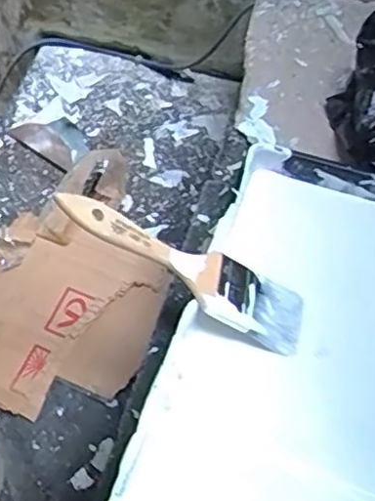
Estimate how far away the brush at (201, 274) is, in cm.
41.3
